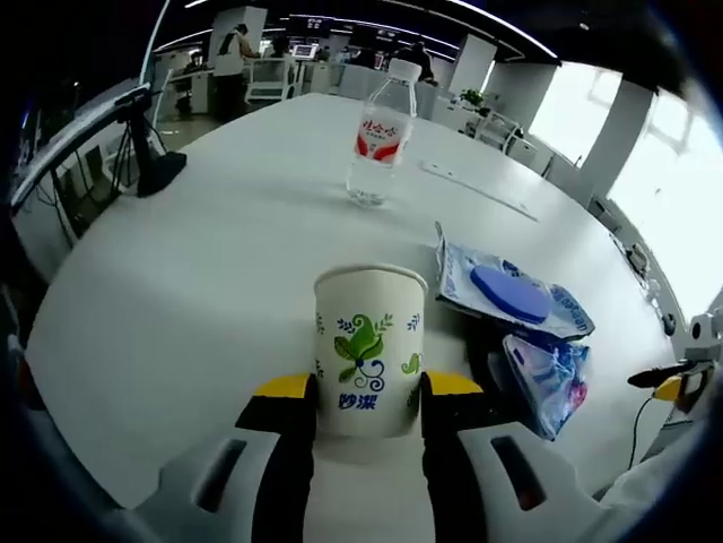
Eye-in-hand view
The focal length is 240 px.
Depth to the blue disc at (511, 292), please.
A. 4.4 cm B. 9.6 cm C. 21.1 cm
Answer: C
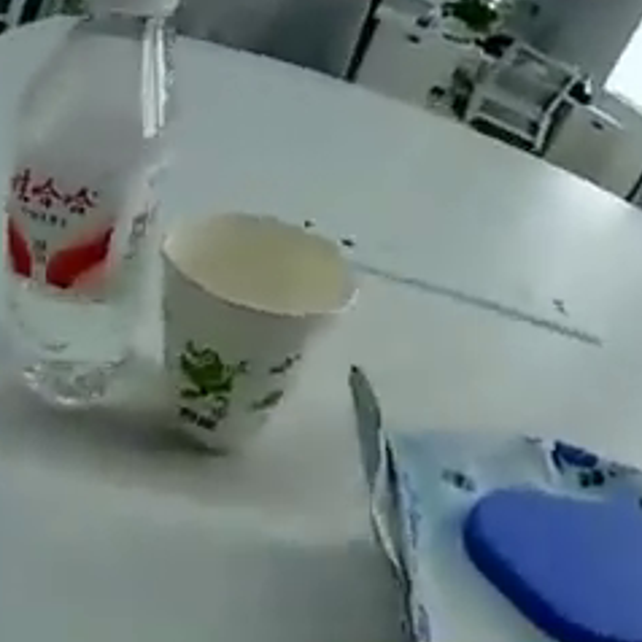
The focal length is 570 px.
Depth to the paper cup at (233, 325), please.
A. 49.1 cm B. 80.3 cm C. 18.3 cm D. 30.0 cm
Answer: C
